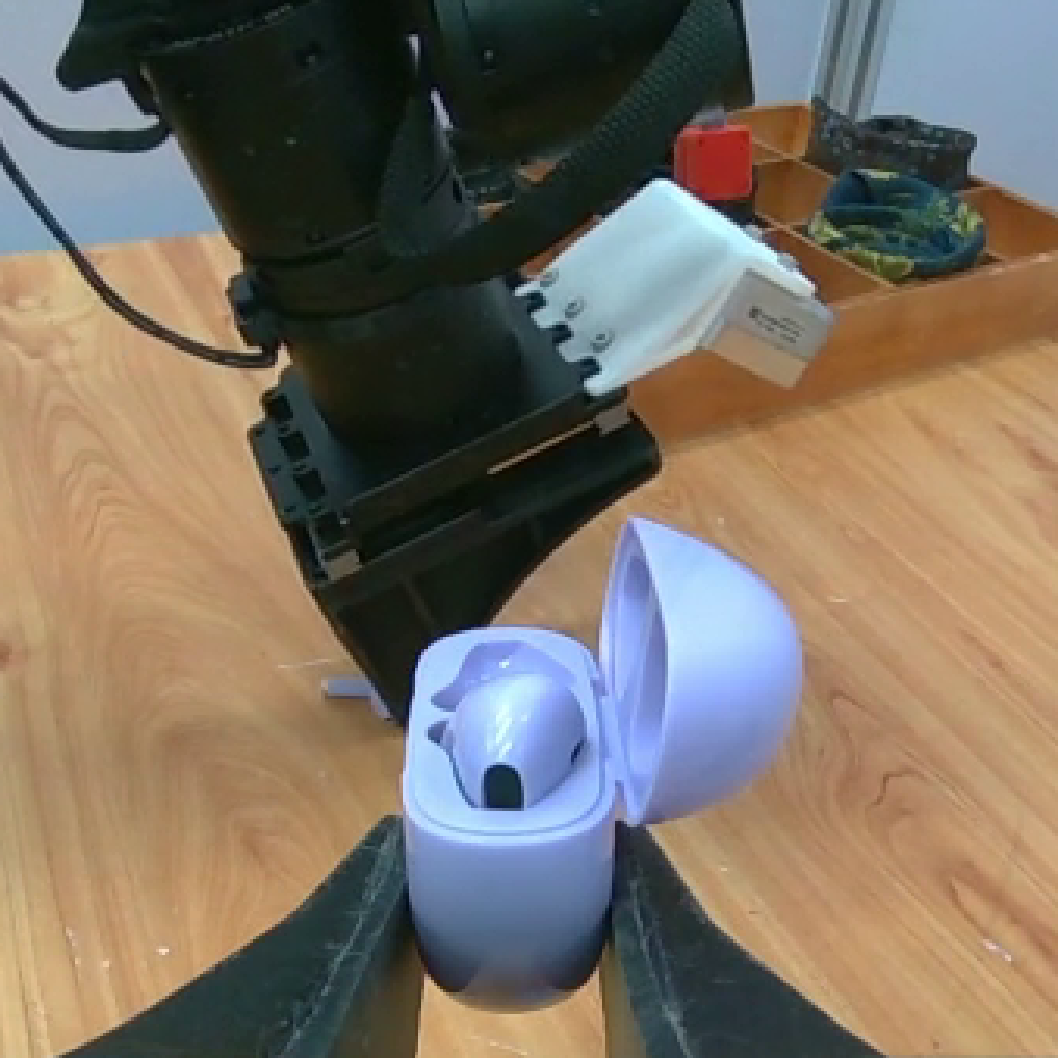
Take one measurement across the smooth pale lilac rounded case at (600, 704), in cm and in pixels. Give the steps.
Physical size ≈ 4.6 cm
Opposite edges: (415, 924), (725, 557)
Size in pixels = sqrt((725 - 415)^2 + (924 - 557)^2) = 480 px
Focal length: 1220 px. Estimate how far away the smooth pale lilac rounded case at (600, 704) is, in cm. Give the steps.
Distance = focal length * physical size / size in pixels = 1220 * 4.6 / 480 = 11.7 cm
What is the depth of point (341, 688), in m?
0.40
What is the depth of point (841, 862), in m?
0.36
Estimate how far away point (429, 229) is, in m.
0.27
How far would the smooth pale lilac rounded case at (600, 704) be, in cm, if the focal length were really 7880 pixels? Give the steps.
Distance = focal length * physical size / size in pixels = 7880 * 4.6 / 480 = 75.5 cm
